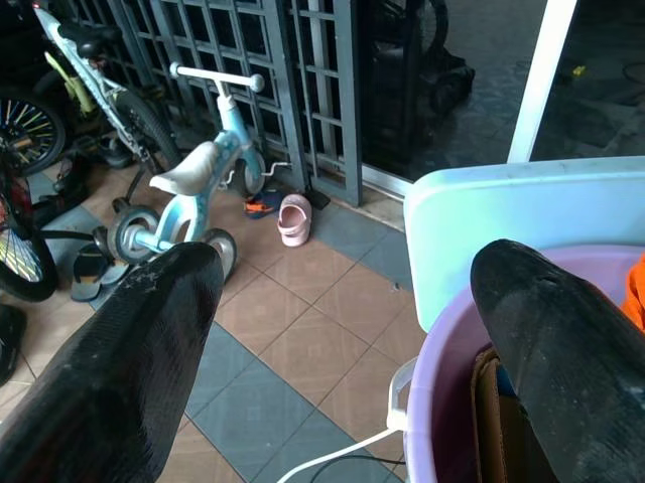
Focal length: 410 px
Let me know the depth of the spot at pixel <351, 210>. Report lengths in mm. The depth is 1326 millimeters.
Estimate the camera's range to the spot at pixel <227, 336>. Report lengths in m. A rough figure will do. Roughly 1.05 meters.
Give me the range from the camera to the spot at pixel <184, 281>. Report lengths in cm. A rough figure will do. It's 8 centimeters away.
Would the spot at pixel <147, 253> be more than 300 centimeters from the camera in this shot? no
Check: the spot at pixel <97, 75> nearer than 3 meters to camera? yes
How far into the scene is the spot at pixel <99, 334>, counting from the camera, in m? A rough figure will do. Maybe 0.06 meters.
